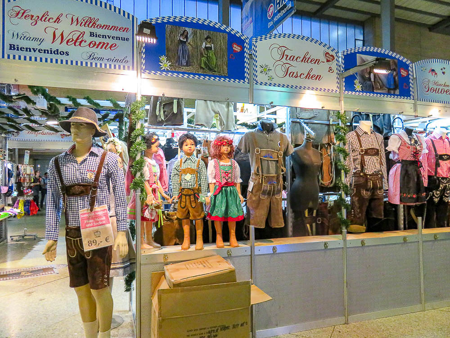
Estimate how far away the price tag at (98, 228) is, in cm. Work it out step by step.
Edges: (94, 207), (102, 247)
Actual size ≈ 30.9 cm
Size in the image = sqrt((102 - 94)^2 + (247 - 207)^2) = 41 px
Focal length ≈ 340 px
Depth = focal length * actual size / size in the image = 340 * 30.9 / 41 = 256.2 cm
